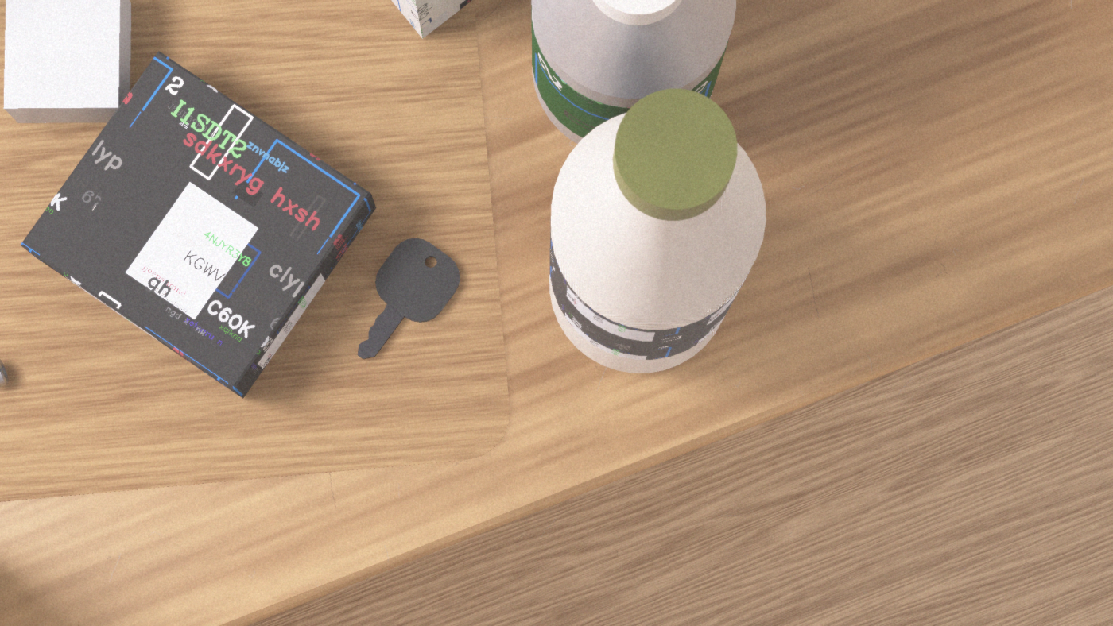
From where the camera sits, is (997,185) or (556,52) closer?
(556,52)

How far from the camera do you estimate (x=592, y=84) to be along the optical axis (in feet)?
2.547

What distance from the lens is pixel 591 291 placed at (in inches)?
28.36

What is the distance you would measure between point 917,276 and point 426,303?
16.3 cm

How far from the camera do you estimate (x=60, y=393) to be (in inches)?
33.69

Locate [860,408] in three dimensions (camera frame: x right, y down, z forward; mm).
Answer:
(201, 63, 1721)

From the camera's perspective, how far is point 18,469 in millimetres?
852

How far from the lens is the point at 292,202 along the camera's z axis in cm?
83.5

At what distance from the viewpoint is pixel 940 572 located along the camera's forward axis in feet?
5.601

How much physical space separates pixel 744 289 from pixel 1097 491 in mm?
911

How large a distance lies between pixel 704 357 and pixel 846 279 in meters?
0.054

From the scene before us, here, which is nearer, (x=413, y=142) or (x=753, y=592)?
(x=413, y=142)

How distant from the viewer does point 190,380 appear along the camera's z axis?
0.857 metres

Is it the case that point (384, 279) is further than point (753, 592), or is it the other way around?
point (753, 592)

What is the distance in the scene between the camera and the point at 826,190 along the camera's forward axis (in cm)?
86.7

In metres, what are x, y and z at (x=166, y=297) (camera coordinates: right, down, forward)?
(-0.125, -0.005, 0.831)

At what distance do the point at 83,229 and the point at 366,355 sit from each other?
100 mm

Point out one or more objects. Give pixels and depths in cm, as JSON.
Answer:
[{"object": "box", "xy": [200, 224], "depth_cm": 83.4}, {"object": "bottle", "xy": [653, 232], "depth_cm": 66.8}]
